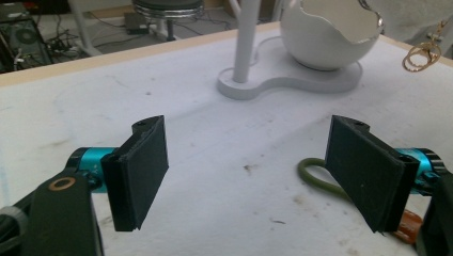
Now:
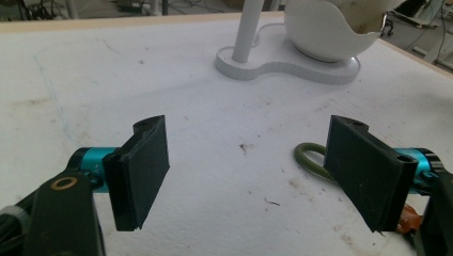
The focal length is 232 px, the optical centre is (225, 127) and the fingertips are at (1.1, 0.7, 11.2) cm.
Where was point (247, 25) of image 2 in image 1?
[243, 43]
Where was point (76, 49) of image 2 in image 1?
[89, 88]
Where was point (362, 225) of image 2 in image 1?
[369, 237]
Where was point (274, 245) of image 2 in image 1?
out of view
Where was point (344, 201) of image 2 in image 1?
[350, 214]
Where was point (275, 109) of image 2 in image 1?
[277, 126]
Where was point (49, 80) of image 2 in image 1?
[69, 121]
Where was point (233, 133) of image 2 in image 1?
[237, 155]
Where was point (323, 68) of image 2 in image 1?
[323, 78]
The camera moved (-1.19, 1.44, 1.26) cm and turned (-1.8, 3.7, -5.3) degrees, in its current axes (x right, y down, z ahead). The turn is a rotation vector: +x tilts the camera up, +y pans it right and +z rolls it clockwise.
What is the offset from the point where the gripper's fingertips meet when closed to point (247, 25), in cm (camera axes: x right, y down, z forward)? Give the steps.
Same point in image 1: (243, 43)
Lens distortion: small
With the camera's turn undone = (243, 43) rotated by (1.8, -3.7, 5.3) degrees = (236, 36)
Shift in x = 236 − 247 = -11 px
Pixels from centre = 236 − 225 = 11 px
Depth = (focal length × move right − pixels from centre × move ahead) ÷ shift = (232 × (-1.19) − 11 × 1.26) ÷ (-11) = (-276.08 − 13.86) ÷ (-11) = -289.94 ÷ (-11) = 26.4 cm
Right of the camera = (x − centre x) × depth ÷ focal length = (247 − 225) × 26.4 ÷ 232 = 2.5 cm
Down from the camera = (y − centre y) × depth ÷ focal length = (25 − 127) × 26.4 ÷ 232 = -11.6 cm
Offset = (right, down, depth) − fingertips = (2.5, -11.6, 26.4) − (1.1, 0.7, 11.2) = (1.4, -12.3, 15.2) cm
Between the fingers? no
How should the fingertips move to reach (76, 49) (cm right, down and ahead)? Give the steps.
Same point in image 1: (89, 88)
Lens distortion: small
With the camera's turn undone = (89, 88) rotated by (1.8, -3.7, 5.3) degrees = (72, 65)
Shift in y = 65 − 49 = 16 px
Pixels from centre = 65 − 127 = -62 px
Depth = (focal length × move down − pixels from centre × move ahead) ÷ shift = (232 × 1.44 − (-62) × 1.26) ÷ 16 = (334.08 − (-78.12)) ÷ 16 = 412.2 ÷ 16 = 25.8 cm
Right of the camera ≈ -16.8 cm
Down from the camera ≈ -8.7 cm
Offset = (right, down, depth) − fingertips = (-16.8, -8.7, 25.8) − (1.1, 0.7, 11.2) = (-17.9, -9.4, 14.6) cm
Between the fingers? no
